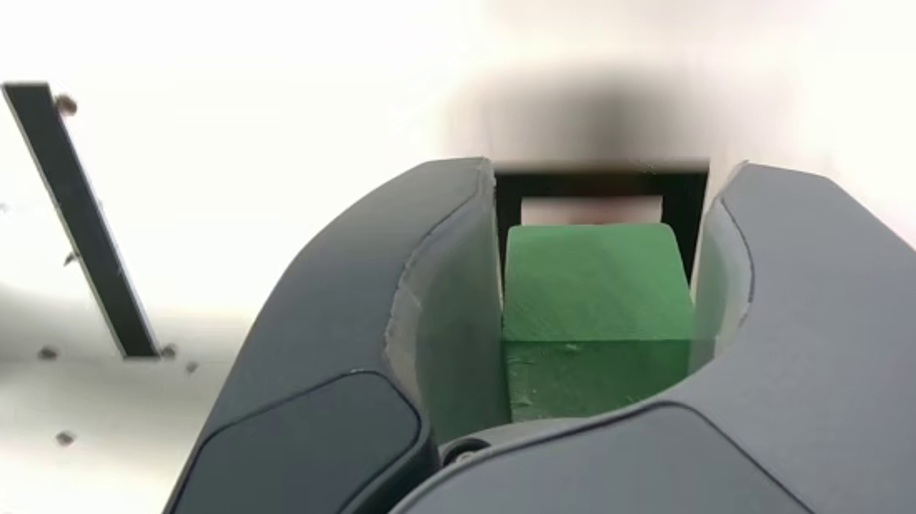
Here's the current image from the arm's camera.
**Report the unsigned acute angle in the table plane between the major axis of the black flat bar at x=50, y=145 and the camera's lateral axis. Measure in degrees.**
85°.

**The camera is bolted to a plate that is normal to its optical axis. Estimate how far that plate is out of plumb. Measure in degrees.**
55°.

